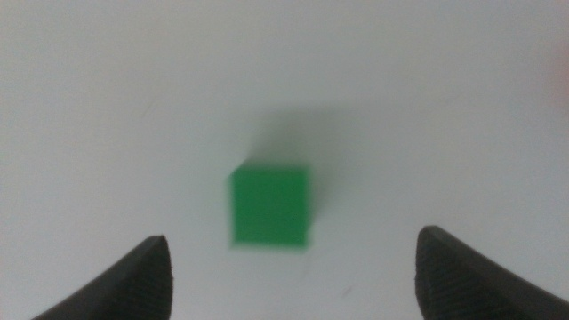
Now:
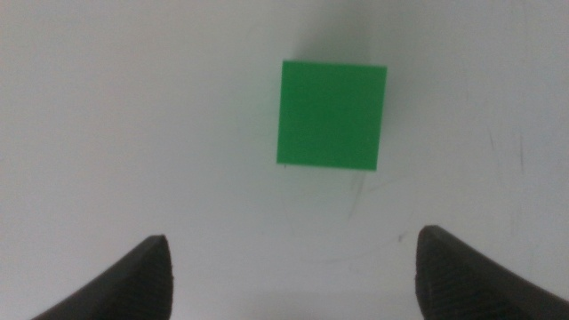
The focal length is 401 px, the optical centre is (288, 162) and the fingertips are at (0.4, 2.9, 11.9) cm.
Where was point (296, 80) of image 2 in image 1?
[245, 183]
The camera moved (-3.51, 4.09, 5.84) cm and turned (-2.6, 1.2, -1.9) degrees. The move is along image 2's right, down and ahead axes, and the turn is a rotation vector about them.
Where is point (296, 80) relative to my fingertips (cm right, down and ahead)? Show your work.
In image 1: (245, 183)
Lens distortion: small
Without the rotation = (245, 183) rotated by (2.6, -1.2, 1.9) degrees = (236, 163)
Parallax in y = 163 - 80 = 83 px
Pixels from centre = 163 - 162 = 1 px
Depth = (focal length * move down - pixels from centre * move ahead) / parallax = (401 * 4.09 - 1 * 5.84) / 83 = (1640.09 - 5.84) / 83 = 1634.25 / 83 = 19.7 cm
Right of the camera = (x - centre x) * depth / focal length = (296 - 288) * 19.7 / 401 = 0.4 cm
Down from the camera = (y - centre y) * depth / focal length = (80 - 162) * 19.7 / 401 = -4.0 cm
Offset = (right, down, depth) - fingertips = (0.4, -4.0, 19.7) - (0.4, 2.9, 11.9) = (0.0, -6.9, 7.8) cm
Would closing now pinch that exact spot? no
